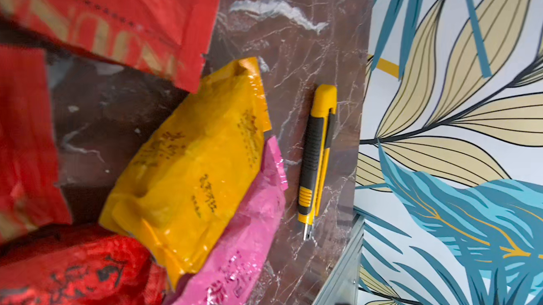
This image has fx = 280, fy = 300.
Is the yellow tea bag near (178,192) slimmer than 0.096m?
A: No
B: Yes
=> B
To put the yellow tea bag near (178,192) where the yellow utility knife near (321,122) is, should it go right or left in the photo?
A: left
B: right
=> B
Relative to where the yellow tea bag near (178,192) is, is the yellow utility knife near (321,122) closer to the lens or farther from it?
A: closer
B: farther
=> B
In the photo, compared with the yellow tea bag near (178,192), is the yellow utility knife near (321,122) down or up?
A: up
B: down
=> A
